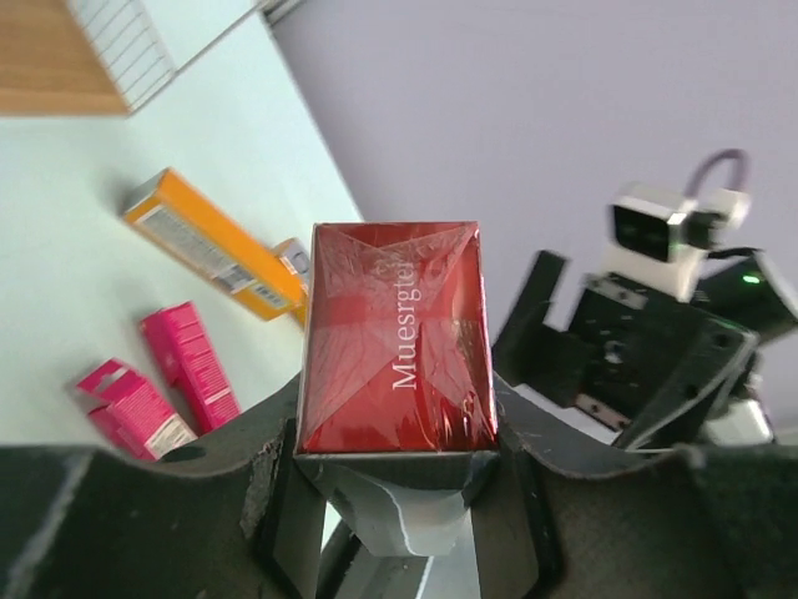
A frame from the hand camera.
### Check whether the width of the orange carton at <170, 212> is under 13 centimeters. (yes/no)
yes

### The orange carton at <170, 212> length?
18.8 centimeters

### What's the distance from my viewpoint to the pink carton at <176, 336>?
40.1 centimeters

